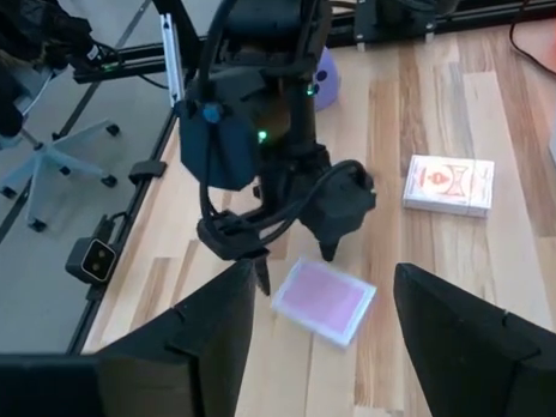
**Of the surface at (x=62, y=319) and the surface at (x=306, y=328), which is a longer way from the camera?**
the surface at (x=62, y=319)

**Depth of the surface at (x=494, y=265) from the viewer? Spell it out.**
thirty-nine centimetres

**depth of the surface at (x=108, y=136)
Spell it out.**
two hundred seventeen centimetres

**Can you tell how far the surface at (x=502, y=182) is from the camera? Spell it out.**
forty-four centimetres

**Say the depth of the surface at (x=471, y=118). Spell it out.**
fifty centimetres

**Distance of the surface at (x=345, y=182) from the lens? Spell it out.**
thirty-three centimetres

